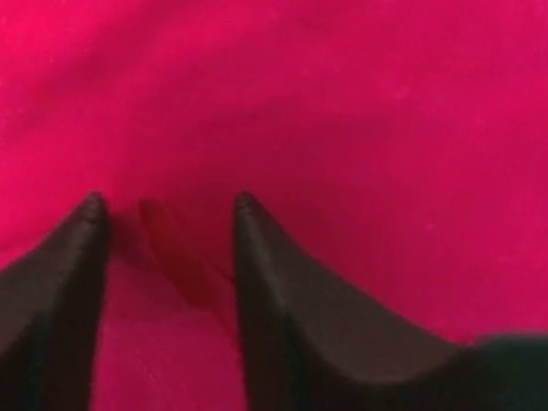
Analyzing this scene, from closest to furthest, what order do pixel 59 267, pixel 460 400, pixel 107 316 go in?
1. pixel 460 400
2. pixel 59 267
3. pixel 107 316

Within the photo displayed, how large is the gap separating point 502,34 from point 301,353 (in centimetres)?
8.7

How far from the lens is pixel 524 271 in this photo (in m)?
0.15

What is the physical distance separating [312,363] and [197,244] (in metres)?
0.09

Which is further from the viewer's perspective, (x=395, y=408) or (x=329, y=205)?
(x=329, y=205)

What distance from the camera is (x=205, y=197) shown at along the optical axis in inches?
6.14

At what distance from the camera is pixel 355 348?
0.255 ft

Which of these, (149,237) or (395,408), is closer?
(395,408)

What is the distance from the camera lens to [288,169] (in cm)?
15.2

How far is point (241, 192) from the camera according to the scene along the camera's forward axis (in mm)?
148

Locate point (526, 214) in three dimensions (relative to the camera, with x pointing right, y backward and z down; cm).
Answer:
(4.8, -14.9, 0.1)

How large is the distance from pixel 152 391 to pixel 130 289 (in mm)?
24

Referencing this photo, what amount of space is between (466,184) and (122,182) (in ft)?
0.23

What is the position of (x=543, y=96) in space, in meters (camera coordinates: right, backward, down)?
(0.049, -0.142, -0.020)

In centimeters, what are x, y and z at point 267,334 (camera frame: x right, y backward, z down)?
(-0.1, -8.3, 1.4)

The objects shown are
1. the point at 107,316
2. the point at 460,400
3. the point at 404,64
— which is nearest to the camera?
the point at 460,400

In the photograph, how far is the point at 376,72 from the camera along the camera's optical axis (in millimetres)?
143

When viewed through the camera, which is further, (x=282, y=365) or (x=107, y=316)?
(x=107, y=316)

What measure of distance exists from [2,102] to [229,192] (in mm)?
53

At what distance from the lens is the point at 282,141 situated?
150 millimetres

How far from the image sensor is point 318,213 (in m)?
0.15

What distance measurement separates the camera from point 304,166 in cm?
15.1
